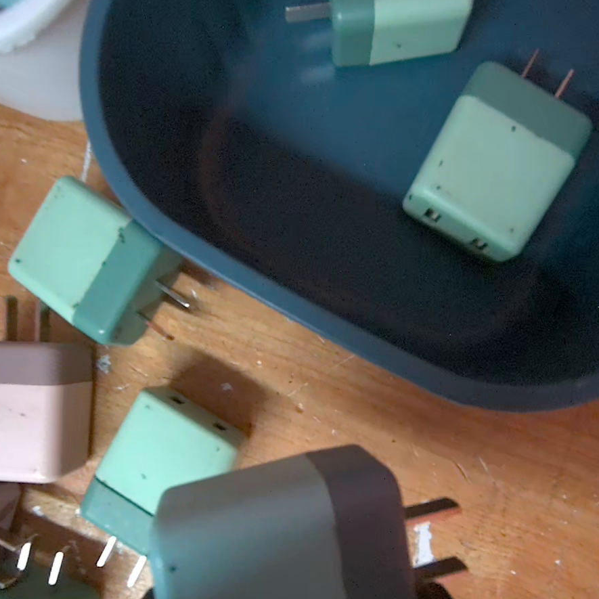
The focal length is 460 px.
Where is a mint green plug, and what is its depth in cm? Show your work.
Position in the image: (510, 142)
Edge pixels: (440, 130), (554, 199)
Apparent size = √((554 − 440)² + (199 − 130)²) = 133 px
Real size ≈ 4.0 cm
Distance from the camera = focal length × real size ÷ apparent size = 460 × 4.0 ÷ 133 = 13.8 cm
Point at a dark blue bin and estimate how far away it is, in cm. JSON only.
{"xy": [258, 150], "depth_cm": 17.6}
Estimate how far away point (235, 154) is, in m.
0.176
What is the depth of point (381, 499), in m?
0.082
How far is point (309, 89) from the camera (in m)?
0.174
